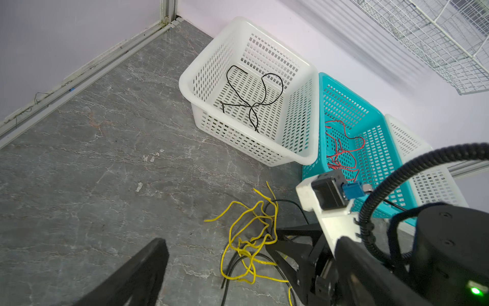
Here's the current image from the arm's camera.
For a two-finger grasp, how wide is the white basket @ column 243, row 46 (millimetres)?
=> about 265 millimetres
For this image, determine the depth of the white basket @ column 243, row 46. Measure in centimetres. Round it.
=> about 49 centimetres
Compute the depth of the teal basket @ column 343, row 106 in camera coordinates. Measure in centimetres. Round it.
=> about 55 centimetres
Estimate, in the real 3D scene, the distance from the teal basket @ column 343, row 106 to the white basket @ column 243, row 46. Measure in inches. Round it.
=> about 14 inches
